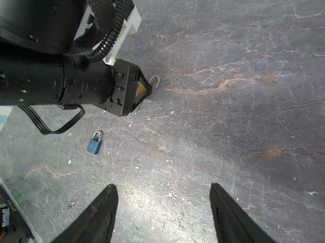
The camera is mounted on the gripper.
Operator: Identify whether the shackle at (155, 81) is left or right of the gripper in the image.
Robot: left
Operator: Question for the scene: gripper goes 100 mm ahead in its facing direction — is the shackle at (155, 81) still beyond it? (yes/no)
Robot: yes
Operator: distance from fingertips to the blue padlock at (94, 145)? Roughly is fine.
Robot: 23 cm
